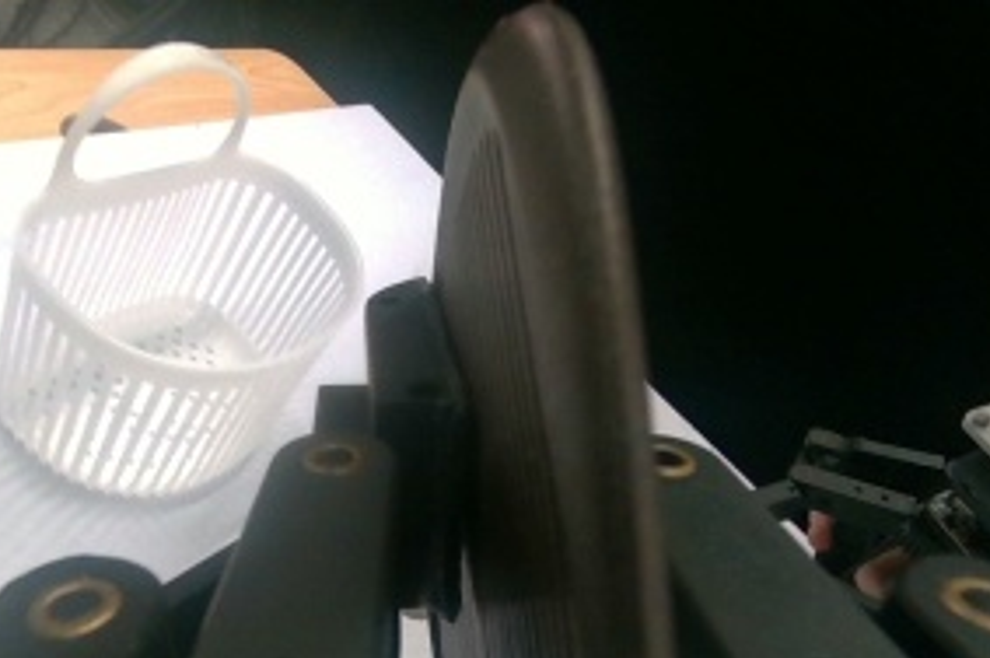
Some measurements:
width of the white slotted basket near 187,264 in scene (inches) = 4.0
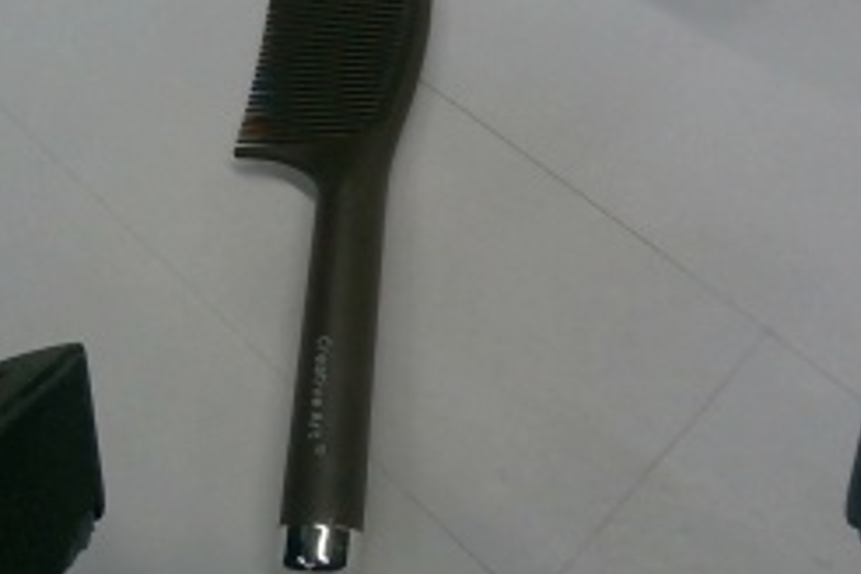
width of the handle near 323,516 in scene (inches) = 0.7
